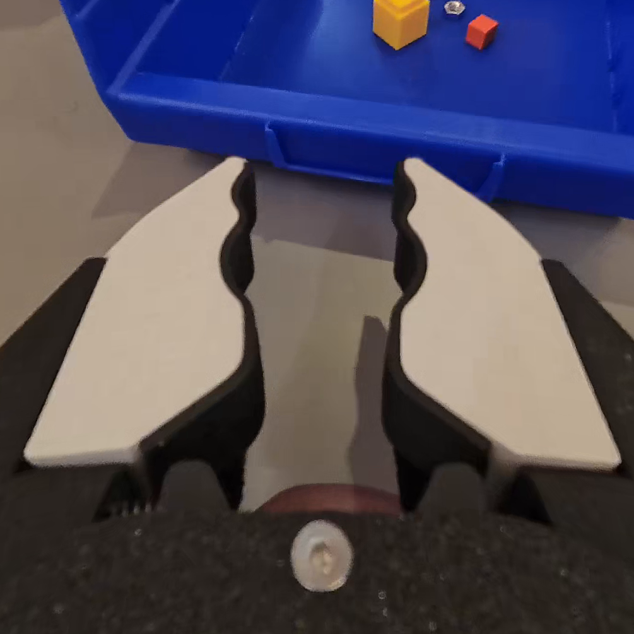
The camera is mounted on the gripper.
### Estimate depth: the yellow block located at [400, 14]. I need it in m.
Approximately 0.212 m.

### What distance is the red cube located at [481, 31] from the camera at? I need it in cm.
Approximately 21.5 cm.

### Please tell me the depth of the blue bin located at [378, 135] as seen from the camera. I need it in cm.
Approximately 15.2 cm.

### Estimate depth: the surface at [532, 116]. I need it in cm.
Approximately 20.9 cm.

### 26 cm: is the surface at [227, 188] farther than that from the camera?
No.

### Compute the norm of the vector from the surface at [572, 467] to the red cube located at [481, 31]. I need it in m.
Approximately 0.219 m.

